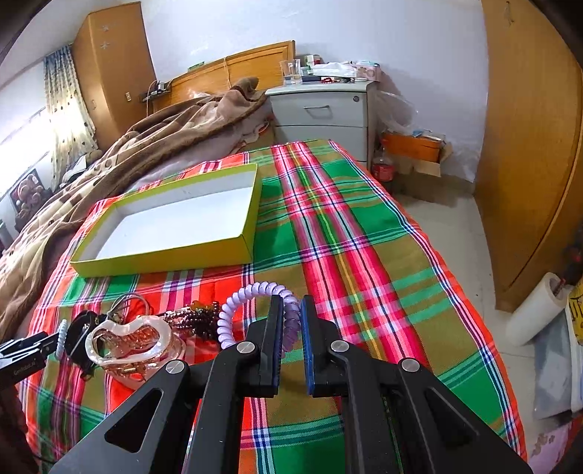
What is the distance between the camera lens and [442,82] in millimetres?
768

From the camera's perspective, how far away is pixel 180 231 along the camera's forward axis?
26.0cm

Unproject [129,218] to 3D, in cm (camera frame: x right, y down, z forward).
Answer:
(-27.7, -3.4, 31.9)

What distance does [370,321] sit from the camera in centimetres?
14.9

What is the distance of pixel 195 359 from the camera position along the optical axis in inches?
5.60

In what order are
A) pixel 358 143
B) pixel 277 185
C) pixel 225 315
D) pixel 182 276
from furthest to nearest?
pixel 358 143, pixel 277 185, pixel 182 276, pixel 225 315

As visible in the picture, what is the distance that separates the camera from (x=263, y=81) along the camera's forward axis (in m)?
1.105

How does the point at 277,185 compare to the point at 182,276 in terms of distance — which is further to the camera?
the point at 277,185

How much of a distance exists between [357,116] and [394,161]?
1.123ft

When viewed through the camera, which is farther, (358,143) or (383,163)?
(383,163)

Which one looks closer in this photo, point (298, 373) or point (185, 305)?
point (298, 373)

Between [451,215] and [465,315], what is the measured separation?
3.439ft

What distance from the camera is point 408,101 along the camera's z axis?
0.893 meters

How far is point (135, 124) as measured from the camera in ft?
3.657

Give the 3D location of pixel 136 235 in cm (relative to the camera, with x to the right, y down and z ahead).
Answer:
(-22.3, -0.4, 27.4)

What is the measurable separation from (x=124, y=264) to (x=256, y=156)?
0.286 meters

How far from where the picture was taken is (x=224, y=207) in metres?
0.284

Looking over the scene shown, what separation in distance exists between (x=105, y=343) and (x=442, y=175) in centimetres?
150.2

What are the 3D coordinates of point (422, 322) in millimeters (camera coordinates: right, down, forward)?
(95, 61, 137)

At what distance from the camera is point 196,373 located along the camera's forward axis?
62 millimetres

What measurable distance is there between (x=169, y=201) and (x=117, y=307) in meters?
0.199

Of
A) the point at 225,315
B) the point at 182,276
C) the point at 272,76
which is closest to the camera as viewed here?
the point at 225,315

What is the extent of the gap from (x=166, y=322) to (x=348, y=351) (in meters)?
0.128
